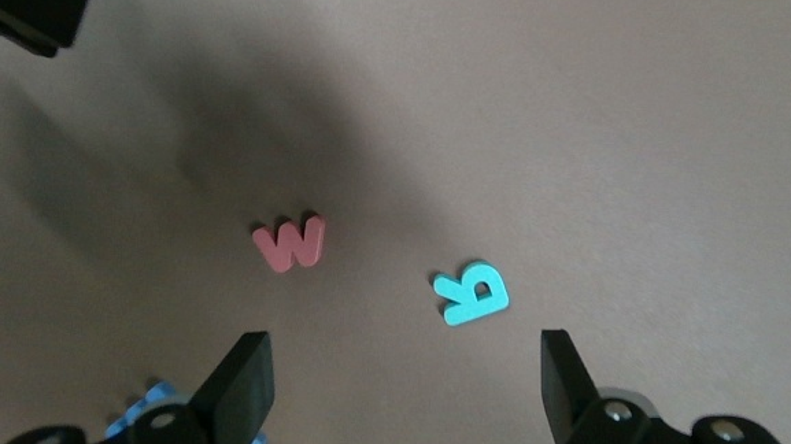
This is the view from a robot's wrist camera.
Relative to the red letter located at (289, 240), is a rightward gripper move in the camera view a move away from or toward it?
=> away from
If the red letter located at (289, 240) stays put and the blue letter located at (150, 395) is nudged so they separate, which way is the blue letter located at (150, 395) nudged, right or left, as the camera sees it?
=> left
To line the blue letter located at (150, 395) up vertically with the teal letter located at (470, 293) in the picture, must the blue letter located at (150, 395) slide to the left?
=> no
